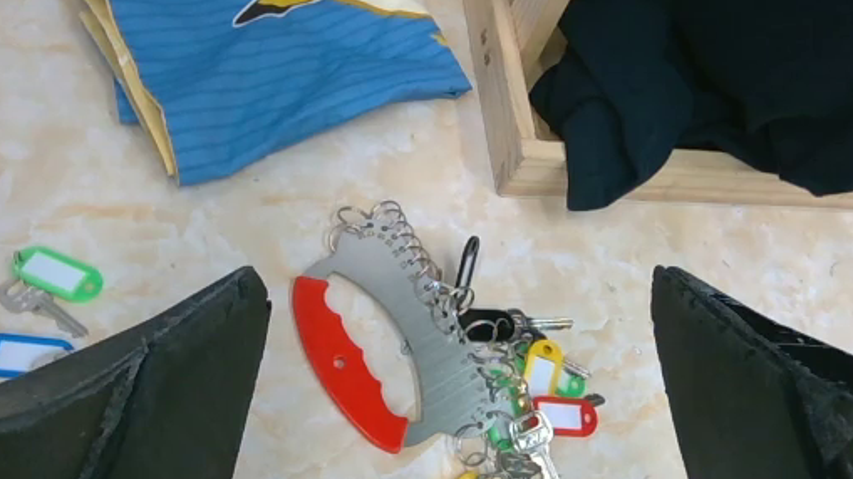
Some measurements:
Question: Answer true or false: the red-tagged key at (572, 416) is to the right of the red handle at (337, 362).
Answer: true

Question: If the red-tagged key at (572, 416) tows the red handle behind it, which way is the pair heading in the image, right or left?
Answer: right

